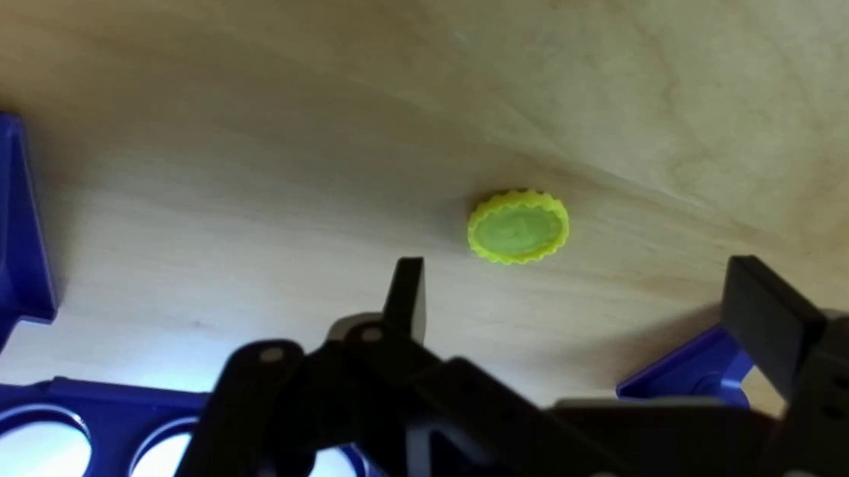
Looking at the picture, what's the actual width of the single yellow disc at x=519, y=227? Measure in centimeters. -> 3.2 centimeters
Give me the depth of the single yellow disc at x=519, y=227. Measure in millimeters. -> 173 millimeters
